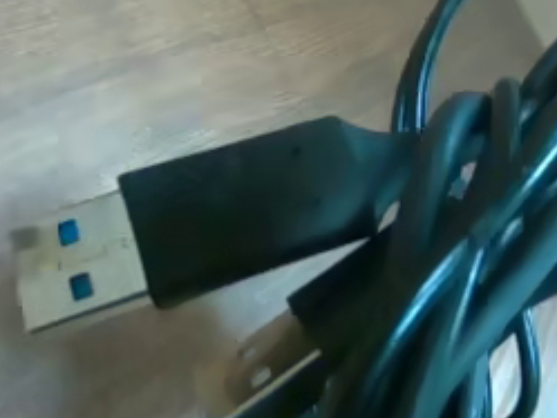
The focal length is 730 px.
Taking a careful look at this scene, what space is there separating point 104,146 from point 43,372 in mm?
96

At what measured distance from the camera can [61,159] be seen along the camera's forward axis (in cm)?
29.4

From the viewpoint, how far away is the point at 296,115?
0.41m

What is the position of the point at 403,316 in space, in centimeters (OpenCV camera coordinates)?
(1.4, 1.2, 8.2)

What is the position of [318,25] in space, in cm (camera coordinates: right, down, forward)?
(2.7, -11.8, 46.1)

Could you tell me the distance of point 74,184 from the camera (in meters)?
0.29

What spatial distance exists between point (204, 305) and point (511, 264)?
24.4 centimetres

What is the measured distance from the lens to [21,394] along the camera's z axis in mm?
253

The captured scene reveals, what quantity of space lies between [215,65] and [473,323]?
1.015 ft

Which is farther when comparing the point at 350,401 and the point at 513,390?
the point at 513,390

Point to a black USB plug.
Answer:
[144, 238]

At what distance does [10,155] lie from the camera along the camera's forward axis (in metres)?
0.28

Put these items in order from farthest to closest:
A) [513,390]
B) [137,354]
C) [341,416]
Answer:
[513,390] → [137,354] → [341,416]

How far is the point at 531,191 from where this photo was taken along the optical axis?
8.9 cm

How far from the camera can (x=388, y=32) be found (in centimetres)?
52.6

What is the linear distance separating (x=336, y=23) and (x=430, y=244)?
0.41 metres

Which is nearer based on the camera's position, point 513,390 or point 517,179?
point 517,179

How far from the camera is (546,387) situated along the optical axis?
524 mm
